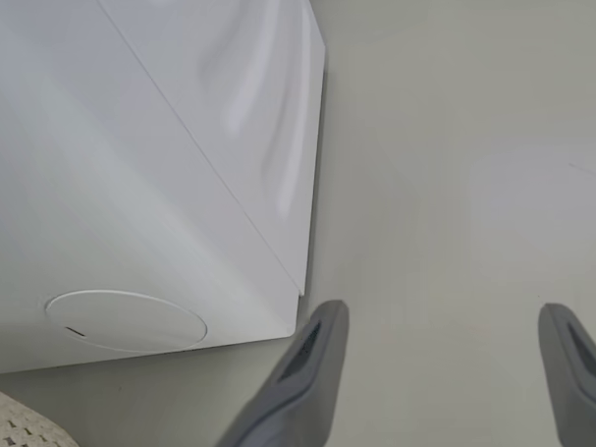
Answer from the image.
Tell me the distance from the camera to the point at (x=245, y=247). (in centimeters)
34.0 centimetres

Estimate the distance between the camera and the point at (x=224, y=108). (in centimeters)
34.0 centimetres

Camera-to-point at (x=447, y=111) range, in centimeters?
51.2 centimetres

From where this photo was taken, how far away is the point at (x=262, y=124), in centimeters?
39.7 centimetres

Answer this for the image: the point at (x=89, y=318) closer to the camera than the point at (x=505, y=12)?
yes

